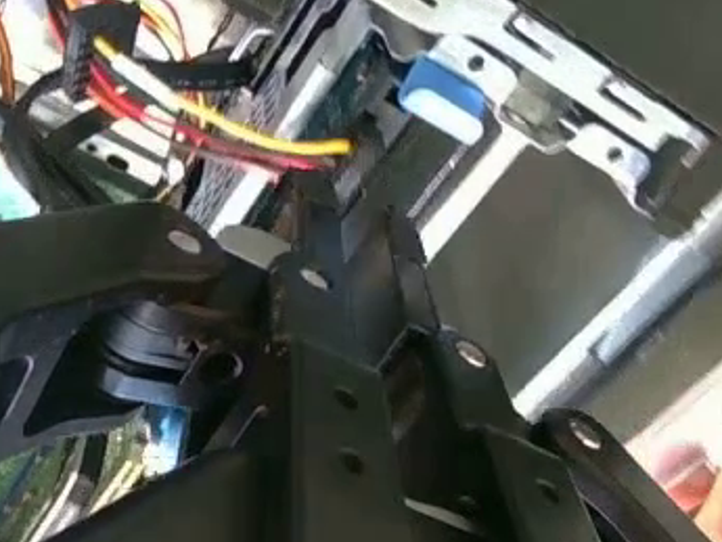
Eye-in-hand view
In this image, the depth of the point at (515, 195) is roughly 28.2 centimetres.
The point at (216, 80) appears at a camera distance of 21.5 centimetres.
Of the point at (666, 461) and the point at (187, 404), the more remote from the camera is the point at (666, 461).
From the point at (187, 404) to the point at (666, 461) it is 40.2 centimetres.
